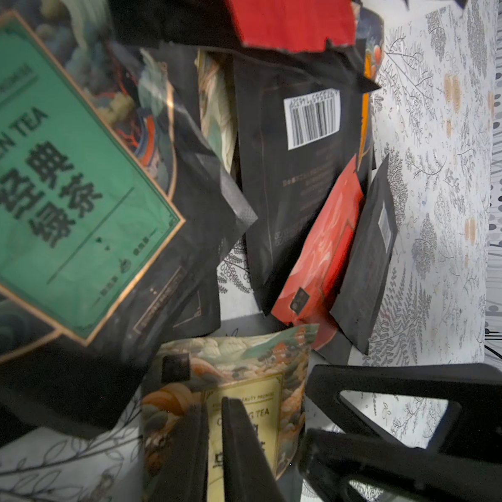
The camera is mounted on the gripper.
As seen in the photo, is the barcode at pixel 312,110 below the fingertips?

no

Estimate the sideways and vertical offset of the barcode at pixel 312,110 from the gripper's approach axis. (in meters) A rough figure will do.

right 0.04 meters; up 0.08 meters

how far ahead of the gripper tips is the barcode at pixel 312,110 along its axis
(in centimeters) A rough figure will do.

6 centimeters

